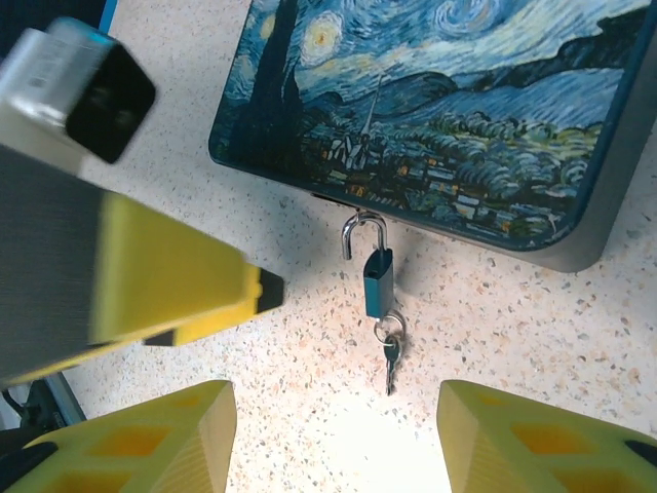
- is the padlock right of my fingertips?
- yes
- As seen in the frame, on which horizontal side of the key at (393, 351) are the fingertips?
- left
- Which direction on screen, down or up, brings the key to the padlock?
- up
